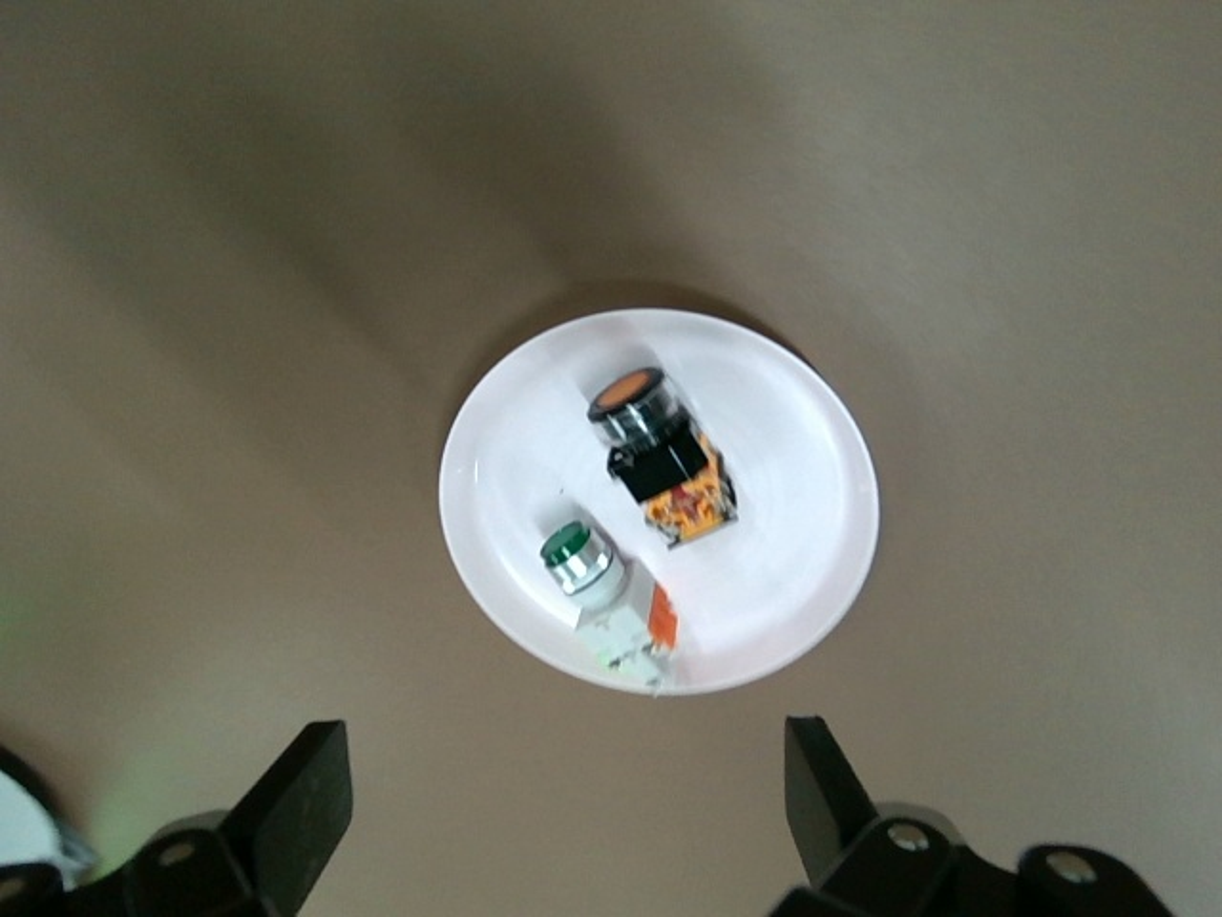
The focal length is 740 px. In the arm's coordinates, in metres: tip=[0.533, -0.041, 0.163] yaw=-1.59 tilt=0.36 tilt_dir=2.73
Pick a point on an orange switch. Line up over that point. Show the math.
Orange switch: pixel (655, 457)
Spot straight below the gripper: (632, 466)
Offset right in the image ≈ 0.009 m
Offset up in the image ≈ 0.003 m
Image right, in the arm's axes = (cos(yaw), sin(yaw)) = (cos(-1.59), sin(-1.59)) = (-0.019, -1.000)
Image up, in the arm's axes = (-sin(yaw), cos(yaw)) = (1.000, -0.019)
Move = offset right * image right + offset up * image up = 0.009 * (-0.019, -1.000) + 0.003 * (1.000, -0.019) = (0.003, -0.009) m
Target = tip + move = (0.533, -0.041) + (0.003, -0.009) = (0.536, -0.050) m
Distance to move = sqrt(0.003^2 + (-0.009)^2) = 0.009 m
Lined up before moving (within 0.02 m)? 0.009 < 0.02, so yes
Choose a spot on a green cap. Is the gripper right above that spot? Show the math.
Green cap: pixel (596, 583)
Spot straight below the gripper: (632, 466)
Offset right in the image ≈ -0.016 m
Offset up in the image ≈ -0.058 m
Image right, in the arm's axes = (cos(yaw), sin(yaw)) = (cos(-1.59), sin(-1.59)) = (-0.019, -1.000)
Image up, in the arm's axes = (-sin(yaw), cos(yaw)) = (1.000, -0.019)
Move = offset right * image right + offset up * image up = -0.016 * (-0.019, -1.000) + (-0.058) * (1.000, -0.019) = (-0.058, 0.017) m
Target = tip + move = (0.533, -0.041) + (-0.058, 0.017) = (0.475, -0.024) m
Distance to move = sqrt((-0.058)^2 + 0.017^2) = 0.060 m
Lined up (within 0.02 m)? 0.060 >= 0.02, so no
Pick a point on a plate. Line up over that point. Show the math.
Plate: pixel (802, 480)
Spot straight below the gripper: (632, 466)
Offset right in the image ≈ 0.068 m
Offset up in the image ≈ -0.016 m
Image right, in the arm's axes = (cos(yaw), sin(yaw)) = (cos(-1.59), sin(-1.59)) = (-0.019, -1.000)
Image up, in the arm's axes = (-sin(yaw), cos(yaw)) = (1.000, -0.019)
Move = offset right * image right + offset up * image up = 0.068 * (-0.019, -1.000) + (-0.016) * (1.000, -0.019) = (-0.017, -0.068) m
Target = tip + move = (0.533, -0.041) + (-0.017, -0.068) = (0.516, -0.109) m
Distance to move = sqrt((-0.017)^2 + (-0.068)^2) = 0.070 m
Lined up before moving (within 0.02 m)? 0.070 >= 0.02, so no
